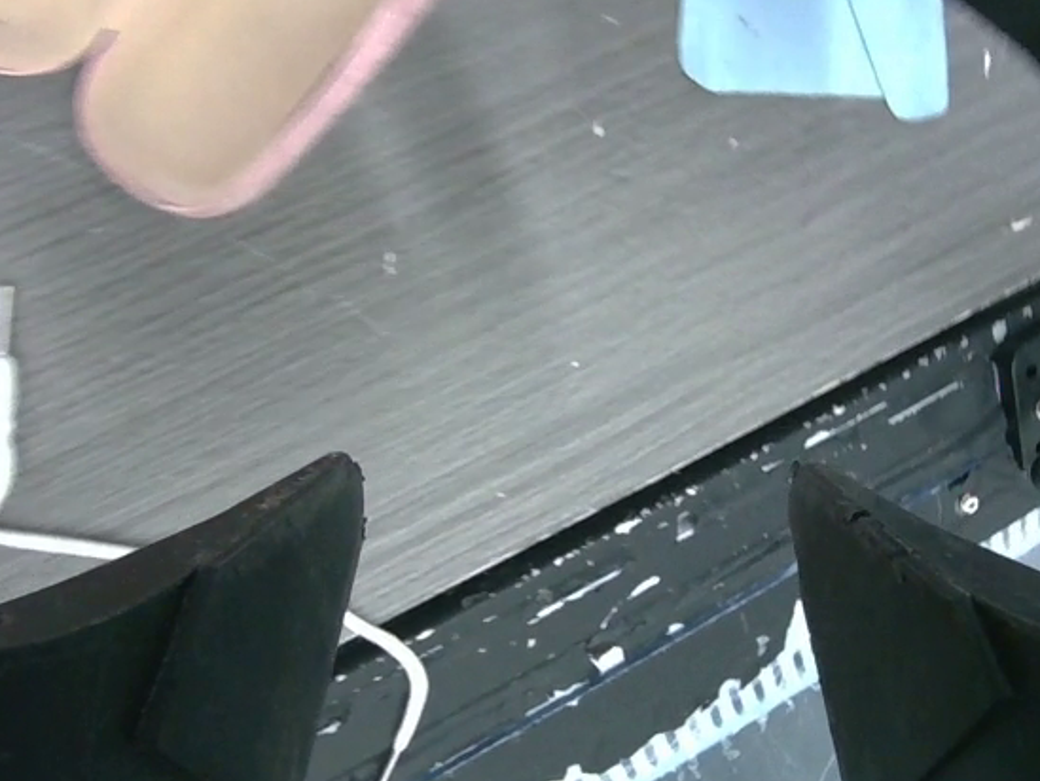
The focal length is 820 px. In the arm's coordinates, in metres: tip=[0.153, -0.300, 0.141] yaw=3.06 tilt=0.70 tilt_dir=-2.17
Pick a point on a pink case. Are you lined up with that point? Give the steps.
Pink case: at (233, 25)
Spot straight below the gripper: (428, 336)
Offset right in the image: about -0.048 m
Offset up in the image: about 0.088 m
Image right, in the arm's axes = (cos(yaw), sin(yaw)) = (cos(3.06), sin(3.06)) = (-0.997, 0.082)
Image up, in the arm's axes = (-sin(yaw), cos(yaw)) = (-0.082, -0.997)
Move = offset right * image right + offset up * image up = -0.048 * (-0.997, 0.082) + 0.088 * (-0.082, -0.997) = (0.041, -0.092) m
Goal = tip + move = (0.153, -0.300) + (0.041, -0.092) = (0.194, -0.392) m
Length of the move = sqrt(0.041^2 + (-0.092)^2) = 0.101 m
Lined up (within 0.02 m)? 0.101 >= 0.02, so no
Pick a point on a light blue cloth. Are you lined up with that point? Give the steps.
Light blue cloth: at (813, 2)
Spot straight below the gripper: (428, 336)
Offset right in the image: about 0.134 m
Offset up in the image: about 0.105 m
Image right, in the arm's axes = (cos(yaw), sin(yaw)) = (cos(3.06), sin(3.06)) = (-0.997, 0.082)
Image up, in the arm's axes = (-sin(yaw), cos(yaw)) = (-0.082, -0.997)
Move = offset right * image right + offset up * image up = 0.134 * (-0.997, 0.082) + 0.105 * (-0.082, -0.997) = (-0.142, -0.094) m
Goal = tip + move = (0.153, -0.300) + (-0.142, -0.094) = (0.011, -0.394) m
Length of the move = sqrt((-0.142)^2 + (-0.094)^2) = 0.170 m
Lined up (within 0.02 m)? 0.170 >= 0.02, so no
